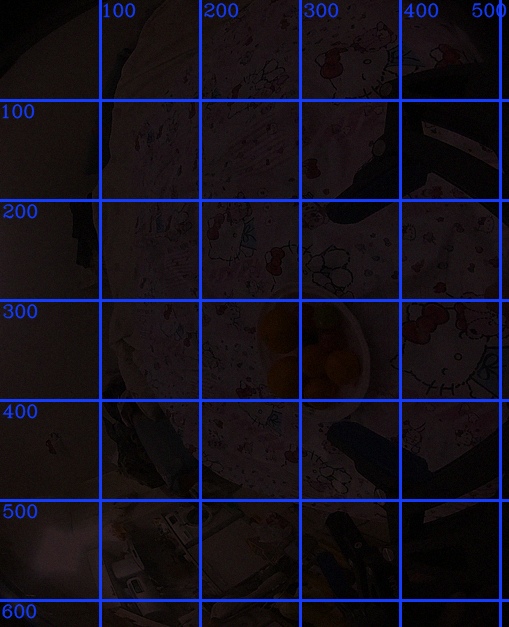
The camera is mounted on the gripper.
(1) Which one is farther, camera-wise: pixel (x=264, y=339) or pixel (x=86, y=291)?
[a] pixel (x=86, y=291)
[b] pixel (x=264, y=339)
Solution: [a]
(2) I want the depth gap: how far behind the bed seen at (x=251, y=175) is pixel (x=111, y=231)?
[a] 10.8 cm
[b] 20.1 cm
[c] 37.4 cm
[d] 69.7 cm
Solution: [d]
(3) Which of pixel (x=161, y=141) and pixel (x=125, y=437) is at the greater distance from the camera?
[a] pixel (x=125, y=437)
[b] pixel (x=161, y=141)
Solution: [a]
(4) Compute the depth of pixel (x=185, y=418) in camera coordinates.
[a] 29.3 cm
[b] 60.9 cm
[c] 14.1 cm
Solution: [b]
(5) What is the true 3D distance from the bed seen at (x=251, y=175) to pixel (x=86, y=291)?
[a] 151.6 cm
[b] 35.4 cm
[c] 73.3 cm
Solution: [a]
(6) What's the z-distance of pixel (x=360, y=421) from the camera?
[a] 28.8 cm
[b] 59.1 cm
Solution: [a]
